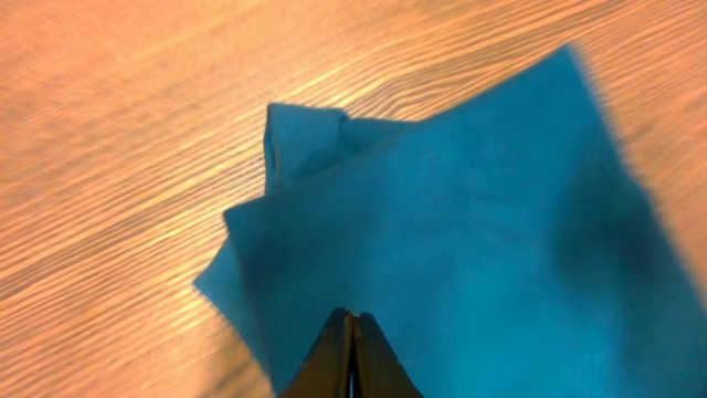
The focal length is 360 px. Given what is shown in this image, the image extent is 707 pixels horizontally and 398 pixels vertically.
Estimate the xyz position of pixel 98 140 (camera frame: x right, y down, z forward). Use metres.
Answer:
(-0.148, -0.034, 0.205)

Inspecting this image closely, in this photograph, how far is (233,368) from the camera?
7.80 inches

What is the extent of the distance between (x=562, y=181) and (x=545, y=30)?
0.361ft

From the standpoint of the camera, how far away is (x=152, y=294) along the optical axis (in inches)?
7.81

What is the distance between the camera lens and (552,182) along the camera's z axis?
0.221 metres

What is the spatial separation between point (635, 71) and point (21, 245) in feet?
1.323

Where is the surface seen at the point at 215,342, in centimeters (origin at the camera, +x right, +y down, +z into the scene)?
(-7.7, 7.9, 19.9)

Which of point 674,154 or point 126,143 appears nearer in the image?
point 126,143

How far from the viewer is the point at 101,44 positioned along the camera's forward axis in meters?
0.212

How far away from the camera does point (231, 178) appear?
211 millimetres

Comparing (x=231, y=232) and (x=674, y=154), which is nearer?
(x=231, y=232)

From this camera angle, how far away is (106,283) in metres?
0.197

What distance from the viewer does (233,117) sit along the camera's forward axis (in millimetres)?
216

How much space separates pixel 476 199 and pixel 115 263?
208 millimetres

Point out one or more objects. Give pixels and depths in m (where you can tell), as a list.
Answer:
- bare counter (134, 132): 0.208 m
- shirt (464, 221)

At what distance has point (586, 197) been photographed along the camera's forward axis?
0.734 feet

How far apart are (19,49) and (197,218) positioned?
143 millimetres

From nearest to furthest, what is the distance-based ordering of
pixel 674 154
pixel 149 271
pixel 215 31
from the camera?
pixel 149 271, pixel 215 31, pixel 674 154
